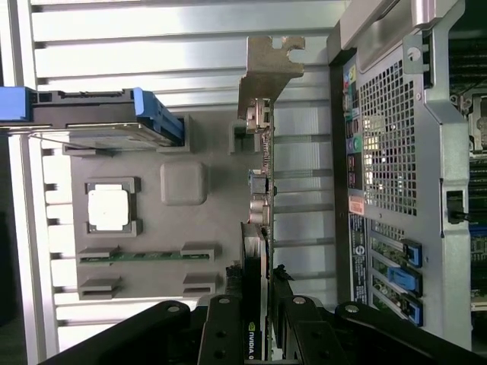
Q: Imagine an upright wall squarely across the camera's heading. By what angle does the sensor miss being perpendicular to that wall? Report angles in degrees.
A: About 2°.
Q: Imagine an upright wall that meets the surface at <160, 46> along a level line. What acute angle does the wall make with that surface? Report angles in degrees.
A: About 90°.
